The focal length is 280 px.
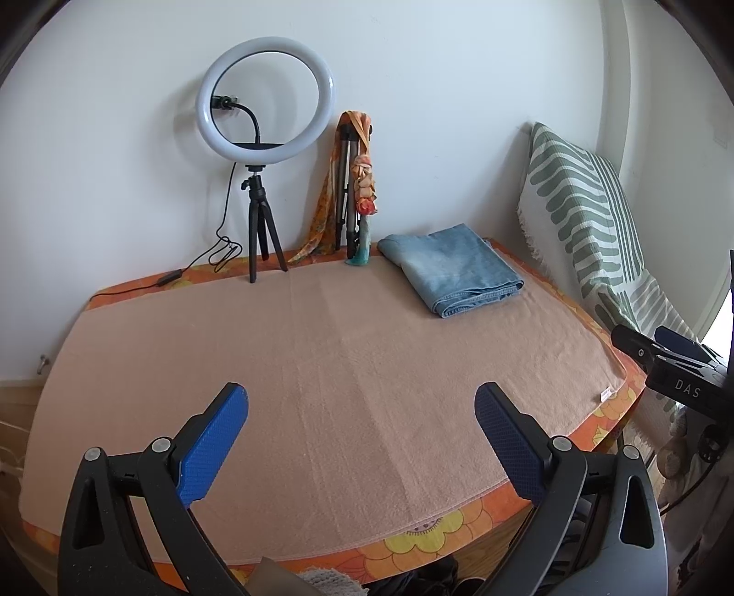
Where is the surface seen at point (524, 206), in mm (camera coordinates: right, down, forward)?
(483, -284, 703)

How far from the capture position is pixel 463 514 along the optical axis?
21.7 cm

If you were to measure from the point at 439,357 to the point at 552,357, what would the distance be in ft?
0.722

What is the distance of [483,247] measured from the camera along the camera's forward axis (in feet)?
2.004

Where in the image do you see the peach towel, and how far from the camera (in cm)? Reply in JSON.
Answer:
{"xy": [321, 367], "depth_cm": 37.8}

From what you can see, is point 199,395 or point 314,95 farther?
point 314,95

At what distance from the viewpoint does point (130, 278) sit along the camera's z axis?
53.6 cm

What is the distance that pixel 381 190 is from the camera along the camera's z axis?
640 millimetres

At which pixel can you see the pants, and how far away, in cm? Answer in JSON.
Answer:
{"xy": [452, 268], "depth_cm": 56.3}

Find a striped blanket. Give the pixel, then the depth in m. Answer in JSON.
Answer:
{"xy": [592, 220], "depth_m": 0.559}

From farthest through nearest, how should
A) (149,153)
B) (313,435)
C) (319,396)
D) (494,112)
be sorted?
(494,112) > (149,153) > (319,396) > (313,435)

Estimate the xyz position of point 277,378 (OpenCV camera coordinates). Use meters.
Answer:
(-0.115, 0.103, 0.358)

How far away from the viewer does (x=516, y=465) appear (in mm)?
67

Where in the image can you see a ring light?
(265, 99)

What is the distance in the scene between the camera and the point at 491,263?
1.867 feet

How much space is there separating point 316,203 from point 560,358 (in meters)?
0.602

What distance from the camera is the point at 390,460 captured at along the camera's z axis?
0.272 metres

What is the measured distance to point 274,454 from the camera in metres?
0.269

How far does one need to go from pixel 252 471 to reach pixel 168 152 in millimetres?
598

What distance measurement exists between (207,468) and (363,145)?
1.778 feet

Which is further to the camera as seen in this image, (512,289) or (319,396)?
(512,289)

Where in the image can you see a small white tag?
[607, 394]
